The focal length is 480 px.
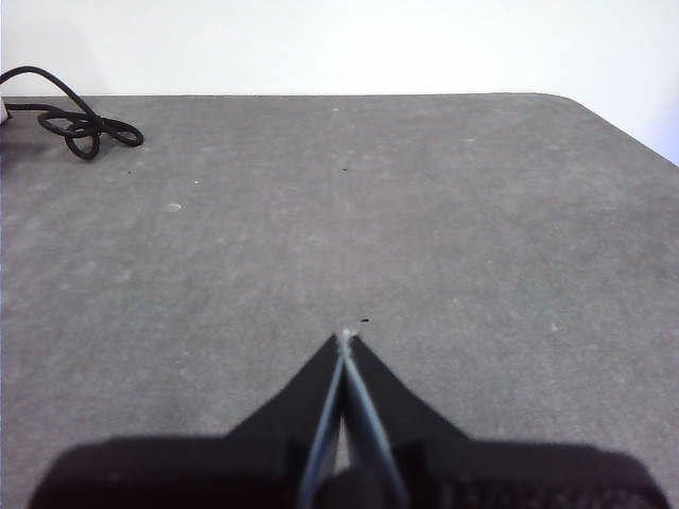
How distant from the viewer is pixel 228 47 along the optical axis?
2.370 feet

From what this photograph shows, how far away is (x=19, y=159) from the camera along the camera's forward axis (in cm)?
52.6

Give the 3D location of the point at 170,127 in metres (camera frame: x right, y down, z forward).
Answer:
(-0.231, -0.163, 0.623)

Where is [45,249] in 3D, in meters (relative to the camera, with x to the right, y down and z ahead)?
(-0.240, -0.002, 0.380)

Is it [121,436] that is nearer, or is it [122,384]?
[121,436]

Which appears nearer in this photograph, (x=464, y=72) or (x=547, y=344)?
(x=547, y=344)

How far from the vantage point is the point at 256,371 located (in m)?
0.281

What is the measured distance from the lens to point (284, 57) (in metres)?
0.738

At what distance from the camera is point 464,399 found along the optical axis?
10.65 inches

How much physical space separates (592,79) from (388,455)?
2.761 ft

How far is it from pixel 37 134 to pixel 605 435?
2.174 feet

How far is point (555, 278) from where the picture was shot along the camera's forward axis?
1.207ft

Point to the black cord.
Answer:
(80, 129)

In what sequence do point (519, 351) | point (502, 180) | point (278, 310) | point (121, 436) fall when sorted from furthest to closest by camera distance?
point (502, 180) > point (278, 310) > point (519, 351) > point (121, 436)

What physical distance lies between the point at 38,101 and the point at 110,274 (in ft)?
1.708

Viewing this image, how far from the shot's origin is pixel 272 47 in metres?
0.728

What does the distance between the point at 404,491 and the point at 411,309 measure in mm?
269

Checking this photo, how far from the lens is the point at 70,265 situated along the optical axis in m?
0.363
